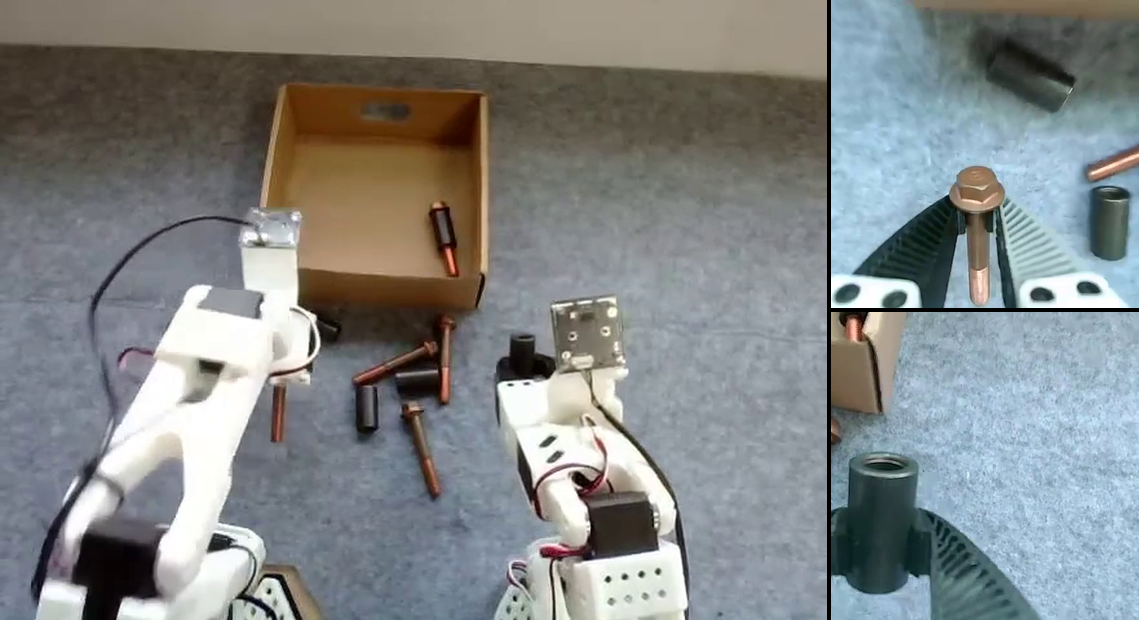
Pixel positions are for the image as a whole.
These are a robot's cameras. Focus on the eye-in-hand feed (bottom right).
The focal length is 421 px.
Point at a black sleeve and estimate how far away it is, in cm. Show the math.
Position in the image: (878, 517)
Edge pixels: (878, 593), (884, 452)
Size in the image = sqrt((884 - 878)**2 + (593 - 452)**2) = 141 px
Real size ~ 4.0 cm
Distance = focal length * real size / size in the image = 421 * 4.0 / 141 = 11.9 cm
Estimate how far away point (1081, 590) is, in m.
0.20
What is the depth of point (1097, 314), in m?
0.26
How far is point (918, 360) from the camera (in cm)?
24.6
